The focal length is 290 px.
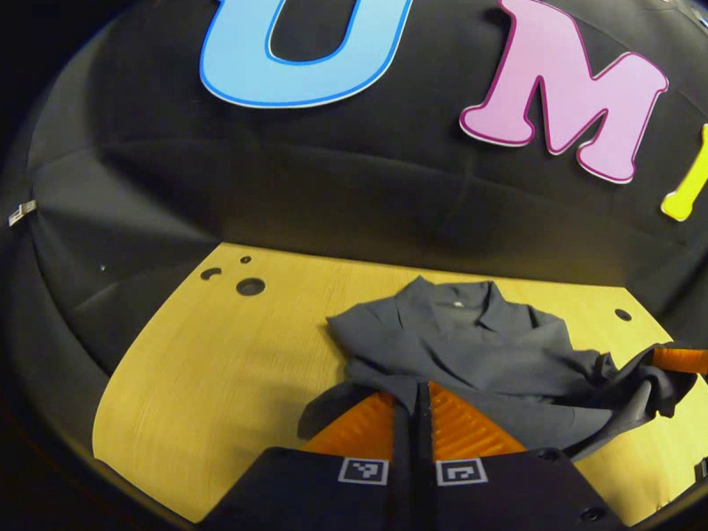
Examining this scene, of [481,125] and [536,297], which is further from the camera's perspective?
[536,297]

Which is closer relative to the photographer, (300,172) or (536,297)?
(300,172)

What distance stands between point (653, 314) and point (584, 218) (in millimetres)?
558

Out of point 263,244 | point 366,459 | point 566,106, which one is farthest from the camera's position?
point 263,244

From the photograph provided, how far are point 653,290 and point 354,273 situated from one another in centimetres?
86.9

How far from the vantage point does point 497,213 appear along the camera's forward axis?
43.1cm

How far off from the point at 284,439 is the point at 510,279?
22.42 inches

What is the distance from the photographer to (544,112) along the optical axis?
0.901ft

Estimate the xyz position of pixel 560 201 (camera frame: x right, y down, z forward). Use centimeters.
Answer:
(35.0, -12.9, 38.3)

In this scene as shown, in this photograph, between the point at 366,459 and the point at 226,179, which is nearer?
the point at 366,459

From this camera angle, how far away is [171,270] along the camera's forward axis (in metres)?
0.579

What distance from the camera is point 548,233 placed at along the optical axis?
44.5 cm

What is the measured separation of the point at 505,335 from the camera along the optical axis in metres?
0.409

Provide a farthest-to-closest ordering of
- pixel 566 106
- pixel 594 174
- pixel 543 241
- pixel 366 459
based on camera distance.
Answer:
pixel 543 241 → pixel 594 174 → pixel 566 106 → pixel 366 459

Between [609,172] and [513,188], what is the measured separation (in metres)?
0.191

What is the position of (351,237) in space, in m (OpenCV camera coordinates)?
(-0.006, -0.059, 0.530)

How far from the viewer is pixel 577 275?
52.6cm

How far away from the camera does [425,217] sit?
46.4 centimetres

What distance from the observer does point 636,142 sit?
0.816 ft

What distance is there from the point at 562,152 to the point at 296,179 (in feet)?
1.400

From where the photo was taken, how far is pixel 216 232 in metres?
0.572

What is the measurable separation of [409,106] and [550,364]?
0.478m

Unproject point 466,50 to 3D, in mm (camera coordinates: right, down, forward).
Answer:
(123, -317, 243)
